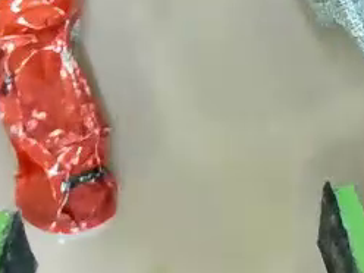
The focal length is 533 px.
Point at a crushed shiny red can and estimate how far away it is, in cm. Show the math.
Position in the image: (44, 106)
Endpoints: (0, 120), (99, 100)
Apparent size = sqrt((99 - 0)^2 + (120 - 100)^2) = 101 px
Real size: about 4.8 cm
Depth = focal length * real size / apparent size = 533 * 4.8 / 101 = 25.3 cm
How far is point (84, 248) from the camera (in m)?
0.302
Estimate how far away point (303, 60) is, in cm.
26.3
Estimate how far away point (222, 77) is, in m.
0.270
